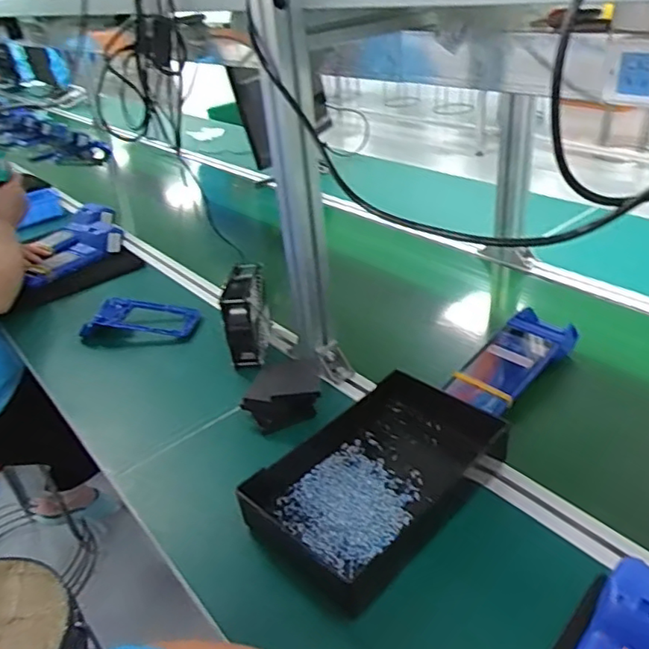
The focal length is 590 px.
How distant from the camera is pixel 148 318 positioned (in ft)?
3.145

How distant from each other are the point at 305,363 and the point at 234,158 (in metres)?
1.132

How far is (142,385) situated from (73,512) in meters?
0.752

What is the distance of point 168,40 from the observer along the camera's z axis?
0.886 meters

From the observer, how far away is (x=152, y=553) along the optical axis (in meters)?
1.417

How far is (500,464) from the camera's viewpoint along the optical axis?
63.1 cm

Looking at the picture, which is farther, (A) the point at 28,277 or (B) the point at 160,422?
(A) the point at 28,277

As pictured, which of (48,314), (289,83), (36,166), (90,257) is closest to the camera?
(289,83)

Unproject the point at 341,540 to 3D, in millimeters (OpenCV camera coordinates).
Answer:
(16, 211, 573)

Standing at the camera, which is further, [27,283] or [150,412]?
[27,283]

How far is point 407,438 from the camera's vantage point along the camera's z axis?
68.1cm

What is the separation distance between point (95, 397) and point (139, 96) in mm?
630

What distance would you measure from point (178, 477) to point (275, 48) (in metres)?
0.493

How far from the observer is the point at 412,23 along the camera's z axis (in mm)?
738

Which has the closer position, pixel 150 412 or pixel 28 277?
pixel 150 412

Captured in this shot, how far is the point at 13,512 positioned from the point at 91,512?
0.208 meters

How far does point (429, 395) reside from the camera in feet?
2.339

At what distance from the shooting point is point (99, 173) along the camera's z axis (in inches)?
82.03

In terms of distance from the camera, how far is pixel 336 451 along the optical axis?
26.44 inches

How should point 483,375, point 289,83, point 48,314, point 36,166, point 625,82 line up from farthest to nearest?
1. point 36,166
2. point 48,314
3. point 483,375
4. point 289,83
5. point 625,82

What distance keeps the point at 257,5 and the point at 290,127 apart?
0.126 m

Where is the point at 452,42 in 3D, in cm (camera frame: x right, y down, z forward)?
(13.9, -30.7, 63.7)

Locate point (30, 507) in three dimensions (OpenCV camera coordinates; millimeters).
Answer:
(-734, 457, 1462)
